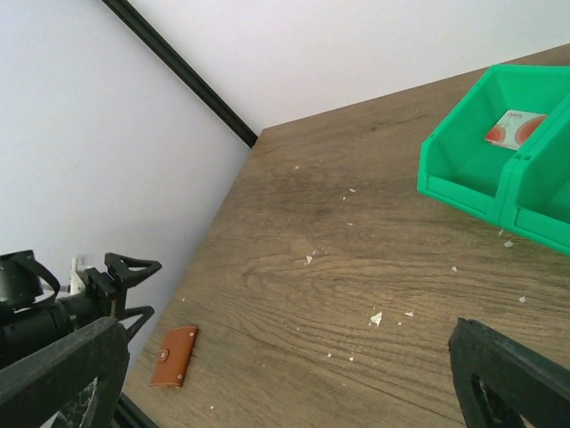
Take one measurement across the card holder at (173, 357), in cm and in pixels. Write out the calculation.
Real size ≈ 10.0 cm
Edges: (165, 385), (181, 328)
Size in the image = √((181 - 165)² + (385 - 328)²) = 59 px
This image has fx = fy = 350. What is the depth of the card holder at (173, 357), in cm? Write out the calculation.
Depth = focal length · real size / size in the image = 350 · 10.0 / 59 = 59.3 cm
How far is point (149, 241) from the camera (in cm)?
80.5
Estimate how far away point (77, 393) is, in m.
0.08
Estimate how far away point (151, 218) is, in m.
0.81
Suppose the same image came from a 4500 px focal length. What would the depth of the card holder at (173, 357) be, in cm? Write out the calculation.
Depth = focal length · real size / size in the image = 4500 · 10.0 / 59 = 762.7 cm
